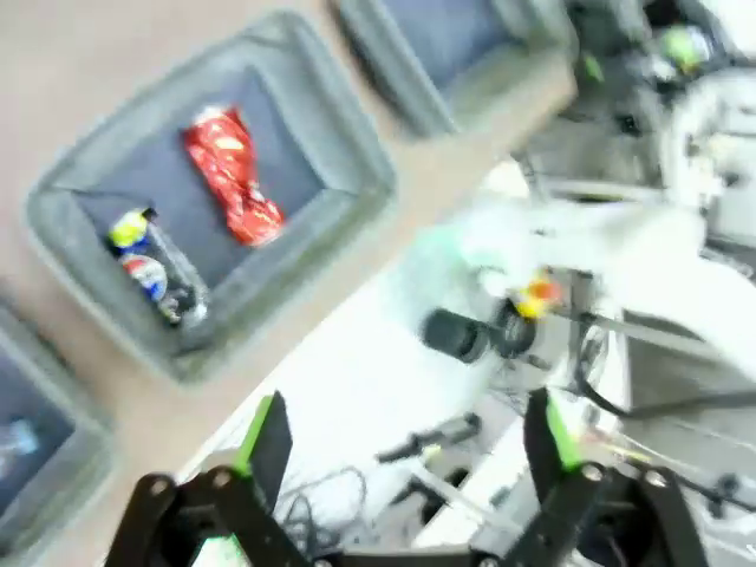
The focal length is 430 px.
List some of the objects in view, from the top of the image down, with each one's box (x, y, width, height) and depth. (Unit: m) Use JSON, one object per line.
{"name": "gray fabric bin", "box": [338, 0, 234, 136], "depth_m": 0.487}
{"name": "gray fabric bin", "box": [27, 12, 368, 371], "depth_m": 0.426}
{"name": "red crushed can", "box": [183, 107, 102, 140], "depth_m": 0.328}
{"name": "gray fabric bin", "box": [0, 306, 113, 261], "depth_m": 0.302}
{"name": "black cylinder", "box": [423, 308, 66, 56], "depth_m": 0.747}

